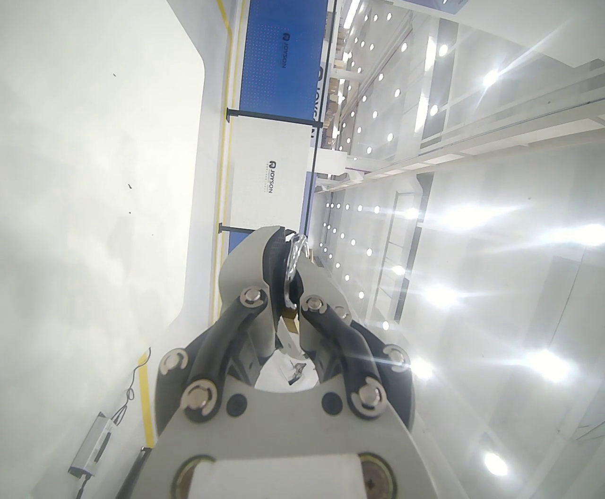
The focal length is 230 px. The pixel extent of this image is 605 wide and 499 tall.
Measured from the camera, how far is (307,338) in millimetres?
92

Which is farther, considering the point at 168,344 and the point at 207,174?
the point at 207,174

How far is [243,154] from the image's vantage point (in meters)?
2.878

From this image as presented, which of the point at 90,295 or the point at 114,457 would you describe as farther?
the point at 114,457

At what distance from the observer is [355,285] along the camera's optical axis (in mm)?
6474

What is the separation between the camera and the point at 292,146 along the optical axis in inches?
112.77

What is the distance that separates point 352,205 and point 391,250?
6.687 ft

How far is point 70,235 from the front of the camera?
22.6 centimetres

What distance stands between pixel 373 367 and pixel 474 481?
5.380 metres

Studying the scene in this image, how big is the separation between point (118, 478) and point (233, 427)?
2.160 meters

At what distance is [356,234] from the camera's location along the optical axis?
6.713 m

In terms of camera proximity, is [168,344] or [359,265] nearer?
[168,344]

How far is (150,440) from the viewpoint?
5.595ft

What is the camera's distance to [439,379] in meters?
3.892

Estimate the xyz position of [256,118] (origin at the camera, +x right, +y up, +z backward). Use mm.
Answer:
(-451, 1626, -2770)

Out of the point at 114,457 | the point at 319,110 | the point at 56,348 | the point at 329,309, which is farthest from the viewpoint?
the point at 319,110

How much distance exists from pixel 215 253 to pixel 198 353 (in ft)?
10.632

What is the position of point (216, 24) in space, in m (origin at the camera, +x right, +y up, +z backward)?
(-0.751, 2.204, -2.068)

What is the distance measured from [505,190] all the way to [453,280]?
171.1cm

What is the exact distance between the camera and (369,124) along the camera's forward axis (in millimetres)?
6275

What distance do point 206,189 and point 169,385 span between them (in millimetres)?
2802

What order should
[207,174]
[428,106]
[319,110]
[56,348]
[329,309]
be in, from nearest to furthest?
[329,309], [56,348], [207,174], [319,110], [428,106]

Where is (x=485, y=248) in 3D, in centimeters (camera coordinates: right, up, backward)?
(319.5, 1.7, -363.2)
